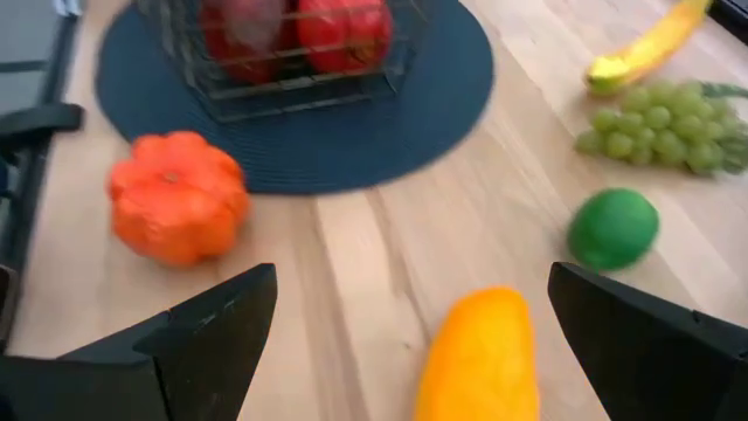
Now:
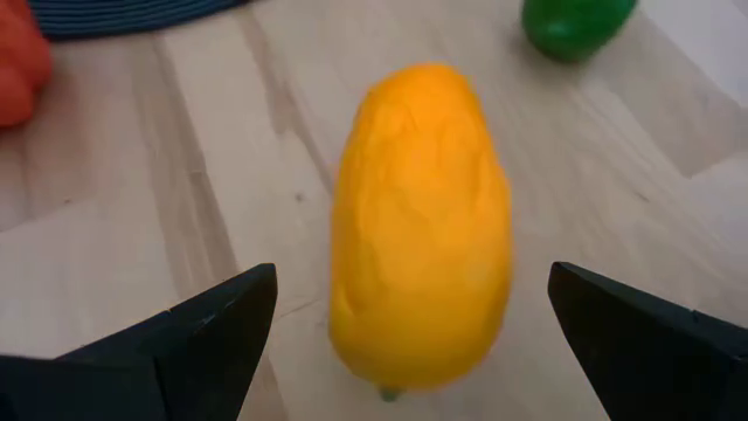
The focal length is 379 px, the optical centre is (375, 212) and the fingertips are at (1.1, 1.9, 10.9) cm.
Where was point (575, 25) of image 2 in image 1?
[606, 256]
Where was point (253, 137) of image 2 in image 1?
[376, 293]
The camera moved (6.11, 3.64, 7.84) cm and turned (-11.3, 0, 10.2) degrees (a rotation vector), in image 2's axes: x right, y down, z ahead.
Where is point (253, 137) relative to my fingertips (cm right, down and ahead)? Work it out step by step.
In image 1: (376, 293)
Lens distortion: small
Corrected for the turn = (376, 293) rotated by (11.3, 0, -10.2) degrees = (383, 216)
Parallax in x = 383 - 253 = 130 px
Pixels from centre = 383 - 375 = 8 px
Depth = (focal length * move right - pixels from centre * move ahead) / parallax = (379 * 6.11 - 8 * 7.84) / 130 = (2315.69 - 62.72) / 130 = 2252.97 / 130 = 17.3 cm
Right of the camera = (x - centre x) * depth / focal length = (253 - 375) * 17.3 / 379 = -5.6 cm
Down from the camera = (y - centre y) * depth / focal length = (137 - 212) * 17.3 / 379 = -3.4 cm
Offset = (right, down, depth) - fingertips = (-5.6, -3.4, 17.3) - (1.1, 1.9, 10.9) = (-6.7, -5.3, 6.4) cm
Would the fingertips close on that exact spot? no
